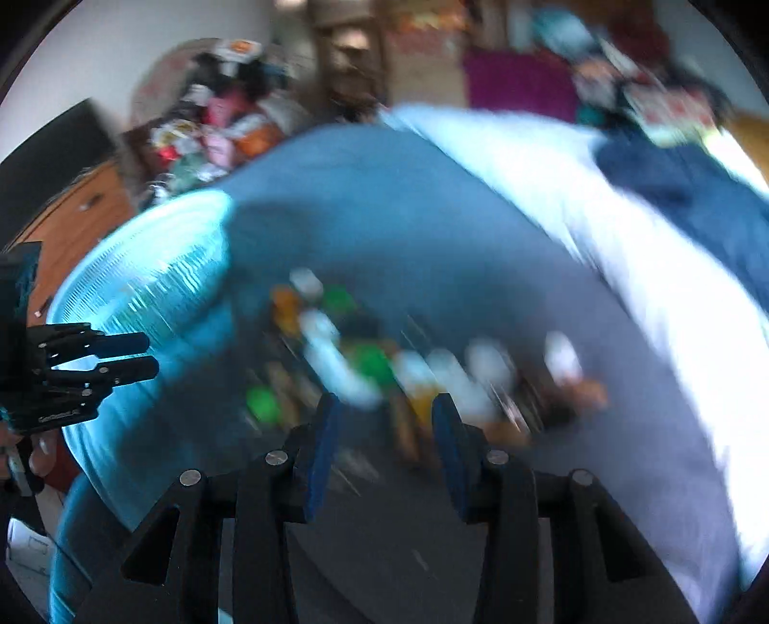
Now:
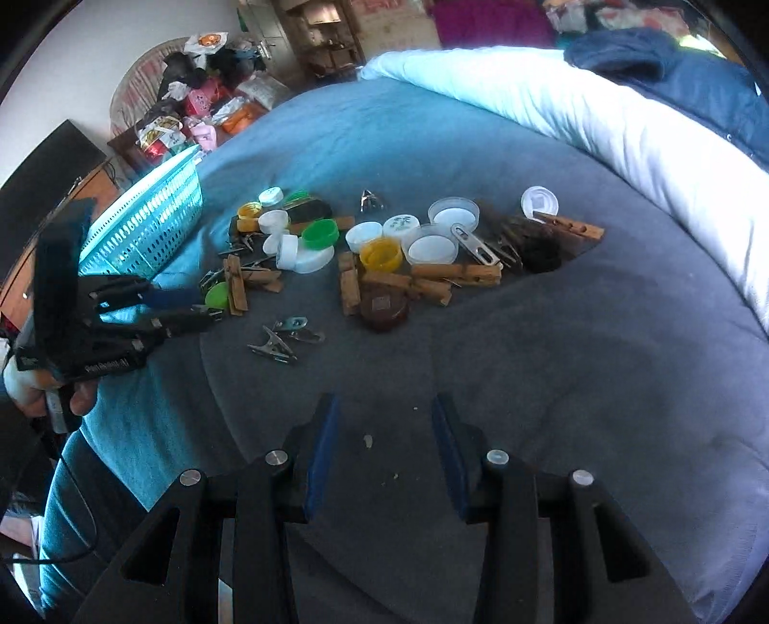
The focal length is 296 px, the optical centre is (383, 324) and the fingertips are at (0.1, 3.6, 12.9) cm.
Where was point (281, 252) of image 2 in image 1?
[329, 373]
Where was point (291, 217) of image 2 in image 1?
[338, 330]
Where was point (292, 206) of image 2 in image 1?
[338, 314]
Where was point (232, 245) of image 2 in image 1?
[272, 341]
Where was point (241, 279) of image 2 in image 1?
[290, 396]
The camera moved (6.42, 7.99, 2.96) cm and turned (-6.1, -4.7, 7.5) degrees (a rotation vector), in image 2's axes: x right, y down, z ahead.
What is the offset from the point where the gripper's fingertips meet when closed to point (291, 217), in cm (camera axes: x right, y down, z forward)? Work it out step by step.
In image 1: (338, 330)
Lens distortion: too large to triangulate
Depth ~ 26.4 cm
Right of the camera ~ -9.0 cm
Down from the camera ~ -10.4 cm
Offset = (right, down, depth) - fingertips = (-9.0, -10.4, 26.4) - (0.1, 3.6, 12.9) = (-9.1, -14.0, 13.5) cm
Would closing now pinch that exact spot? no
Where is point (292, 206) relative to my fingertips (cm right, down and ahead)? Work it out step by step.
In image 1: (338, 314)
Lens distortion: too large to triangulate
Depth ~ 27.6 cm
Right of the camera ~ -9.4 cm
Down from the camera ~ -12.2 cm
Offset = (right, down, depth) - fingertips = (-9.4, -12.2, 27.6) - (0.1, 3.6, 12.9) = (-9.5, -15.8, 14.7) cm
Would closing now pinch that exact spot? no
